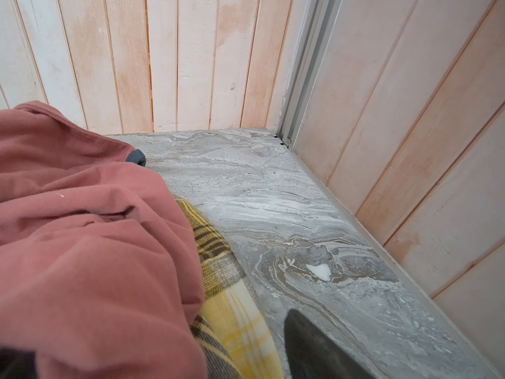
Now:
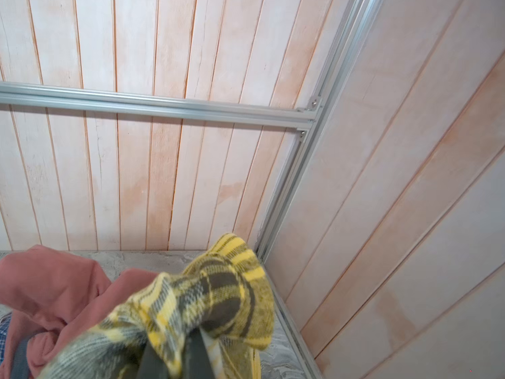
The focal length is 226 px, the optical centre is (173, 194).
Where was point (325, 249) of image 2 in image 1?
[410, 45]
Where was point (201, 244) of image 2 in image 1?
[201, 124]
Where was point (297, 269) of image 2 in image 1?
[349, 121]
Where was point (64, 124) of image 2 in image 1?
out of view
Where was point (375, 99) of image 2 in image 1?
out of view
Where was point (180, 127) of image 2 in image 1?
out of view
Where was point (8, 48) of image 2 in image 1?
out of view
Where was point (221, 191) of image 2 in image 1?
[220, 20]
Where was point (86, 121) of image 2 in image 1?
out of view
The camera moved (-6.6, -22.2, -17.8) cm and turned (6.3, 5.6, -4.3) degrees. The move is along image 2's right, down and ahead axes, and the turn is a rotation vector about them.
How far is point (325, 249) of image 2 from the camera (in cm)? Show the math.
In image 1: (410, 45)
Lens distortion: small, but non-square pixels can throw off triangulation
Estimated depth ≈ 48.2 cm
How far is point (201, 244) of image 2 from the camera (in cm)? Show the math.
In image 1: (201, 124)
Lens distortion: small, but non-square pixels can throw off triangulation
Estimated depth ≈ 67.8 cm
